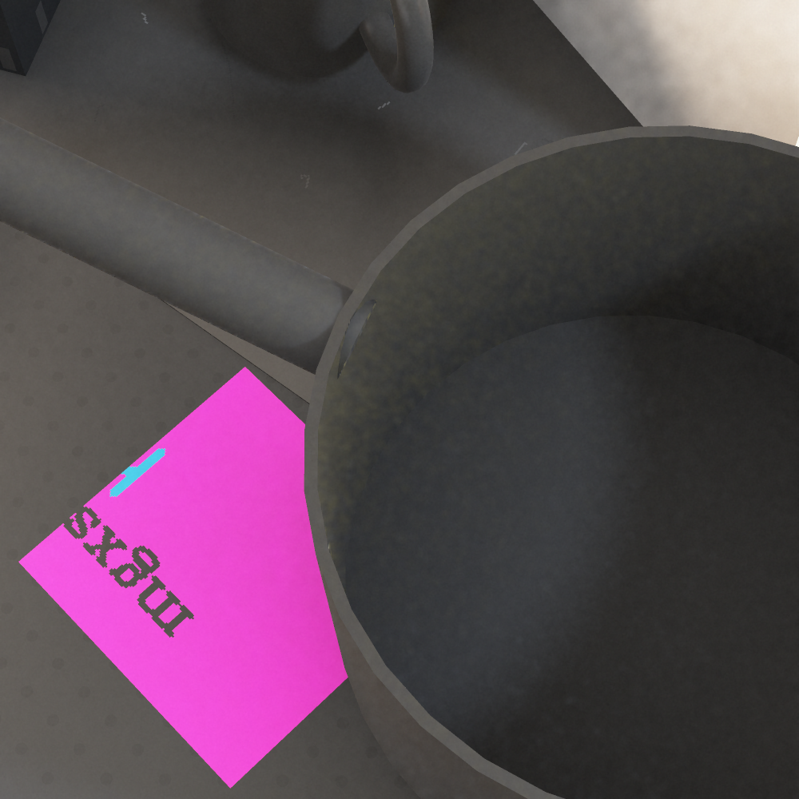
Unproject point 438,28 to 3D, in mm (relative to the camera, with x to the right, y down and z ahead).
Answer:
(12, -115, 562)

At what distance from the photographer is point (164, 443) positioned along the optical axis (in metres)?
0.508

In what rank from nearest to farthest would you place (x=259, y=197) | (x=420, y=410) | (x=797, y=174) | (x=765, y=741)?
1. (x=797, y=174)
2. (x=765, y=741)
3. (x=420, y=410)
4. (x=259, y=197)

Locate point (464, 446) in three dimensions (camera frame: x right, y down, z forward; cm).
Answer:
(1.8, 1.3, 50.1)

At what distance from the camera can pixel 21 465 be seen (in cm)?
50.5

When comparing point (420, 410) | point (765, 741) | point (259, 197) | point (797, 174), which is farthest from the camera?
point (259, 197)

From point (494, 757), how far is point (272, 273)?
0.463ft

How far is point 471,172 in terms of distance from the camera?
1.775ft

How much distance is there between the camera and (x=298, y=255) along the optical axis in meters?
0.530

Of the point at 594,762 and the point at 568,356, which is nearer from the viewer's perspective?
the point at 594,762

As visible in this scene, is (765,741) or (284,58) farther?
(284,58)

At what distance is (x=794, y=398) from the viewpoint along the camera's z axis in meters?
0.505

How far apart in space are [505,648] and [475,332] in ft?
0.284

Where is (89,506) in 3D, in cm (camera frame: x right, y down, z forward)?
(-8.6, 3.0, 50.0)

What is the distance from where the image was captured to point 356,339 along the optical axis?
0.419 m

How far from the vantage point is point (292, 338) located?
41.7 cm

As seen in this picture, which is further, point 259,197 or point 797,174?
point 259,197

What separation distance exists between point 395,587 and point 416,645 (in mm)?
17

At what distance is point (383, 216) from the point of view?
0.535 m

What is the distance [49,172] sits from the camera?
0.417 m

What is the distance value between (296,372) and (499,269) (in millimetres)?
74

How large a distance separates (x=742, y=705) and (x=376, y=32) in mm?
218

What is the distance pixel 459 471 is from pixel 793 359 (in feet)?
0.327
